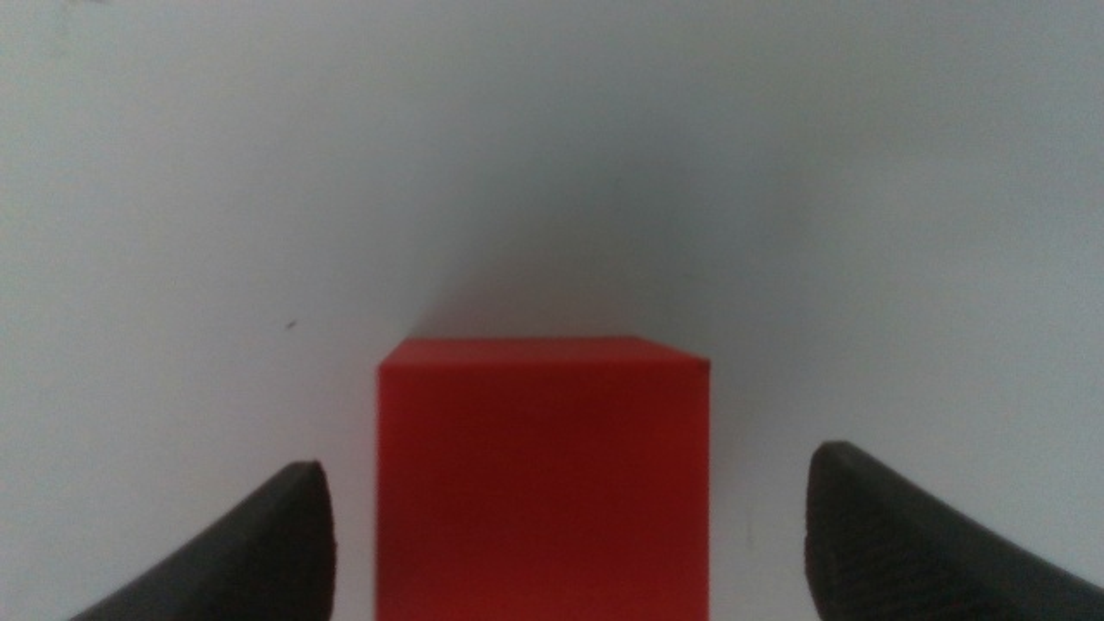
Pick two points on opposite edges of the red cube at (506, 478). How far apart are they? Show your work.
Actual span: about 5.1 cm
Endpoints: (376, 478), (708, 478)
Span in pixels = 708 - 376 = 332 px
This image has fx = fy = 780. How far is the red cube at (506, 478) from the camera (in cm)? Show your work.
Depth = focal length * actual span / span in pixels = 780 * 5.1 / 332 = 12.0 cm
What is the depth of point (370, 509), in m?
0.17
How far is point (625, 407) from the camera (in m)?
0.12
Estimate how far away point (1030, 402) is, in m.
0.18
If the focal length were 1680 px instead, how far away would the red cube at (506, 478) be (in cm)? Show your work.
Depth = focal length * actual span / span in pixels = 1680 * 5.1 / 332 = 25.8 cm
